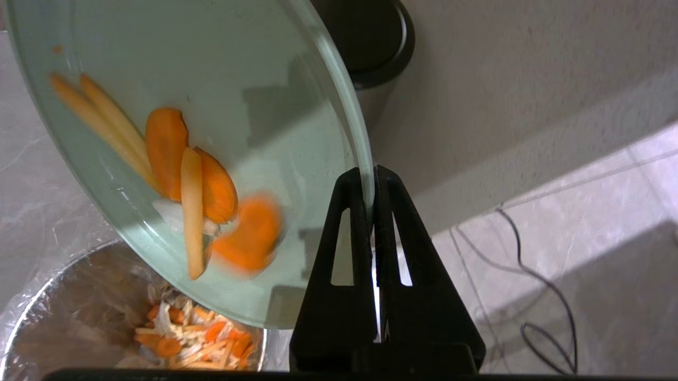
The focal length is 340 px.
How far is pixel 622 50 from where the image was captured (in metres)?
0.262

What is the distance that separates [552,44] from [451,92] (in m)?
0.152

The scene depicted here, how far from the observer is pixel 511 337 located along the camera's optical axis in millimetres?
672

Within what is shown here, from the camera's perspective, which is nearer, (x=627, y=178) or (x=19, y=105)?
(x=19, y=105)

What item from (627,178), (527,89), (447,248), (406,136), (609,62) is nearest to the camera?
(609,62)

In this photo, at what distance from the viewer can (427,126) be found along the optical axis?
1.707 ft

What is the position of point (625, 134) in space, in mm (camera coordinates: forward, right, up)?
(278, 236, 47)

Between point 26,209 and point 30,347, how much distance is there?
44.0 cm

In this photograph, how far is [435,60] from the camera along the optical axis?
1.533ft

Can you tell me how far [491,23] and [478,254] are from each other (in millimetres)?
496

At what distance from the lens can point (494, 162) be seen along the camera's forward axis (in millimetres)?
415

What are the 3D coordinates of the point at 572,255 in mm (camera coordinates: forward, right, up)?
(780, 538, -148)

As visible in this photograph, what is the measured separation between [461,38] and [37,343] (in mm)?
518

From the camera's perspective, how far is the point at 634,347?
72.7 centimetres

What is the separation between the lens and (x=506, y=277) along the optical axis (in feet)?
2.361

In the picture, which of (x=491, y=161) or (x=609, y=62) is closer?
(x=609, y=62)

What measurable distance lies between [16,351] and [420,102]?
20.59 inches

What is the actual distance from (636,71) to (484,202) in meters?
0.221

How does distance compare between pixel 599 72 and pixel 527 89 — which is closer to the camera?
pixel 599 72

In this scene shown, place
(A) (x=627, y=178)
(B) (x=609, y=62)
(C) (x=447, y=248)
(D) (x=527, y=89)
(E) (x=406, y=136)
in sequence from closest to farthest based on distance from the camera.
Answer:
(B) (x=609, y=62), (D) (x=527, y=89), (E) (x=406, y=136), (C) (x=447, y=248), (A) (x=627, y=178)

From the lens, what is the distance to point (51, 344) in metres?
0.281

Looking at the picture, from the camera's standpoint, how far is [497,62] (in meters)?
0.373

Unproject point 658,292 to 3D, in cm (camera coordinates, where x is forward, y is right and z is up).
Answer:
(79.9, 75.5, -24.0)
